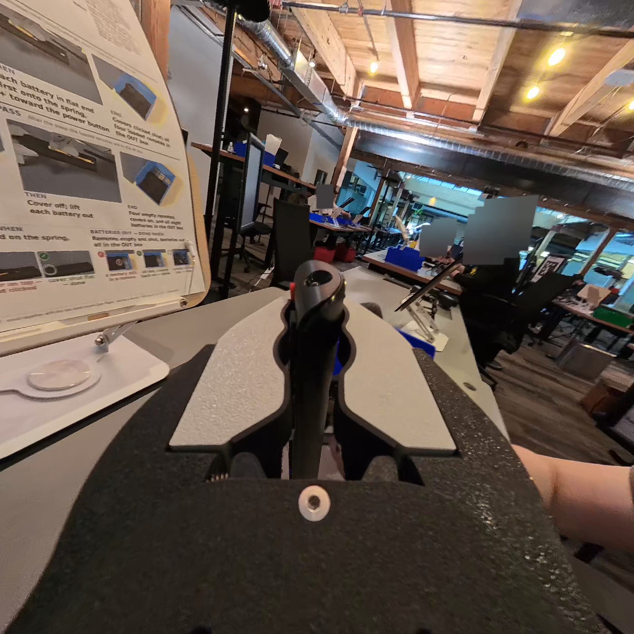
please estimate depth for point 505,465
Around 60 millimetres
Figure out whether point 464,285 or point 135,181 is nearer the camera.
Point 135,181
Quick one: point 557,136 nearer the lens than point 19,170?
Nope
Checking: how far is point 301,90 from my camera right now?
Around 4603 millimetres
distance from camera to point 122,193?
Around 308 millimetres
